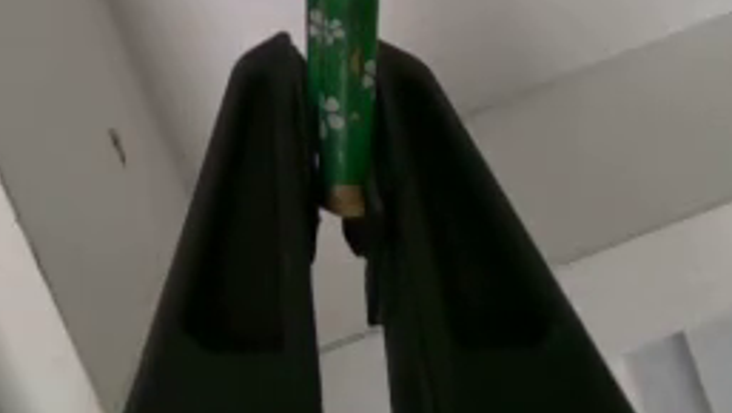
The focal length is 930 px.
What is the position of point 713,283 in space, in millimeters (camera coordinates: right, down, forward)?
(55, 12, 158)

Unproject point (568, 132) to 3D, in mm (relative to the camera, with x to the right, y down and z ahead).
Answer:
(49, -19, 234)

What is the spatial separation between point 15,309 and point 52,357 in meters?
0.010

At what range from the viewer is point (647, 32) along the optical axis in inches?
11.21

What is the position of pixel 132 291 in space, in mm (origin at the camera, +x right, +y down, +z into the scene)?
(-51, 18, 198)

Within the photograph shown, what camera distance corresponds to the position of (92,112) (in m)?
0.220

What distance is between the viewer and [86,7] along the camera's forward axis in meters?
0.252

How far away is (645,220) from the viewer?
0.162 meters

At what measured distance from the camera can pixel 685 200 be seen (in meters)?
0.165

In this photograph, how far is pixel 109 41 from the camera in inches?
10.39

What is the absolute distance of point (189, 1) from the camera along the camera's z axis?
0.918 ft

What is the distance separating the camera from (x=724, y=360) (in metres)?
0.345

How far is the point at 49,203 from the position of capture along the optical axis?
16.8 centimetres
